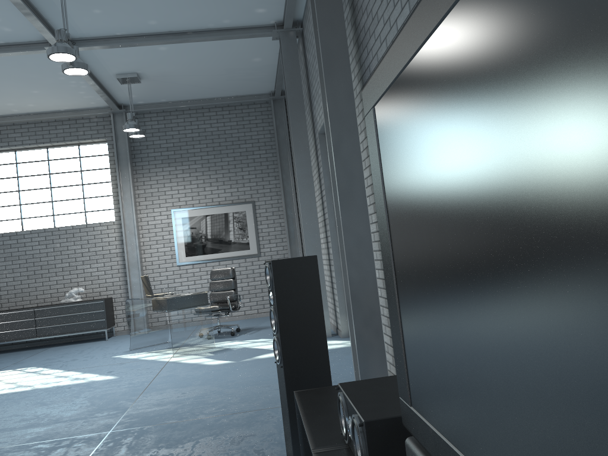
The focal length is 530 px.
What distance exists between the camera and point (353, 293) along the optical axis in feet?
12.2

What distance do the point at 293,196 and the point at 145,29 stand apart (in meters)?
3.94

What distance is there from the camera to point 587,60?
0.42 m

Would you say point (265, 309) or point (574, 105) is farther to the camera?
point (265, 309)

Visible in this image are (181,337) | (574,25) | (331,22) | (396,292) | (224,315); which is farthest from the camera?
(224,315)

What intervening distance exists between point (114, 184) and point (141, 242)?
3.74ft

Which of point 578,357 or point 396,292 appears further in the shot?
point 396,292

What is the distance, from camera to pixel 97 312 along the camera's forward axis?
344 inches

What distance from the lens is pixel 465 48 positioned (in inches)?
25.1

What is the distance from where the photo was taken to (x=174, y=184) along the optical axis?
9484 millimetres

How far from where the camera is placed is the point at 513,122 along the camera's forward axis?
55 centimetres

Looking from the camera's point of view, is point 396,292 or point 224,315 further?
point 224,315

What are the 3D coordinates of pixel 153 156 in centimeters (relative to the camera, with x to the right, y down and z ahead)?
(-271, -129, 947)

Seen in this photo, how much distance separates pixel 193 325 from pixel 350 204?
3.53 m

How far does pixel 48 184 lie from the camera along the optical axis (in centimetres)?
946

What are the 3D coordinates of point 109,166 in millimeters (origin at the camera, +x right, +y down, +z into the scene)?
(-3538, -1118, 9580)

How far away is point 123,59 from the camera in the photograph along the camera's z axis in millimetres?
7248

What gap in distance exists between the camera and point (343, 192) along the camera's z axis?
3.74m

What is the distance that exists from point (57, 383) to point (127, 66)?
14.5 feet

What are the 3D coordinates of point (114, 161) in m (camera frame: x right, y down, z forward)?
(-3.39, -1.18, 9.40)

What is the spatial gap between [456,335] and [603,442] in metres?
0.32

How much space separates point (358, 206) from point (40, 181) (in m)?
7.70

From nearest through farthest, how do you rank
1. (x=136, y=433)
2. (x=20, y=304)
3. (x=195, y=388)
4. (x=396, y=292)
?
(x=396, y=292) → (x=136, y=433) → (x=195, y=388) → (x=20, y=304)
